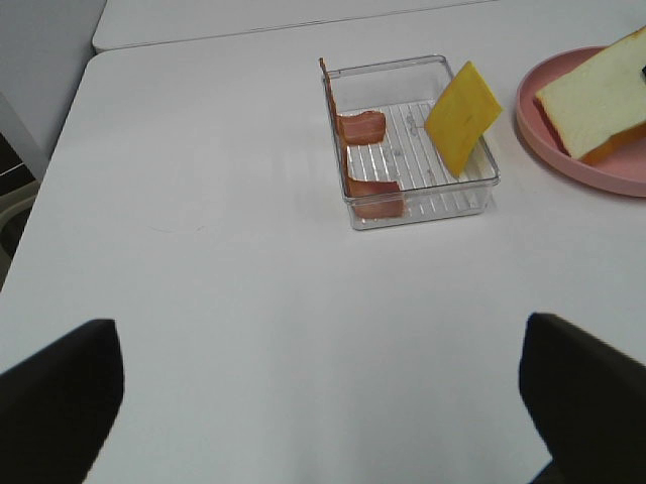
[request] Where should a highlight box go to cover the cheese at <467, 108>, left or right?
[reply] Right
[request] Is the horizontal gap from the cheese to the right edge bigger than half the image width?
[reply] No
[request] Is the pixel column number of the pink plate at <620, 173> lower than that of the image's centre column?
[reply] No
